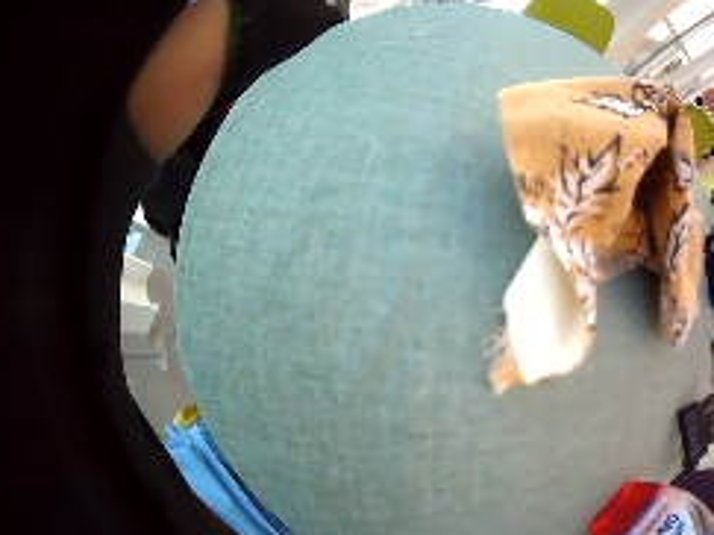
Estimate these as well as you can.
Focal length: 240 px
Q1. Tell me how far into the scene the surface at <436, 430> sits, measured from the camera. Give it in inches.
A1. 4.5 in.

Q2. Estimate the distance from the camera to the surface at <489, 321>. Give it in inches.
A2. 4.8 in.

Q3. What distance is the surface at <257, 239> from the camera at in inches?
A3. 6.0 in.

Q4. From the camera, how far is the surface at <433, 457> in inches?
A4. 4.4 in.

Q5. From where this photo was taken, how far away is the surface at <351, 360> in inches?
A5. 5.1 in.

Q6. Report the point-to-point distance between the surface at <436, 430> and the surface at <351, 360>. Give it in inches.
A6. 2.5 in.

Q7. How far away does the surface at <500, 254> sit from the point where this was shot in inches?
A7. 5.0 in.

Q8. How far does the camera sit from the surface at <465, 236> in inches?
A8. 5.3 in.

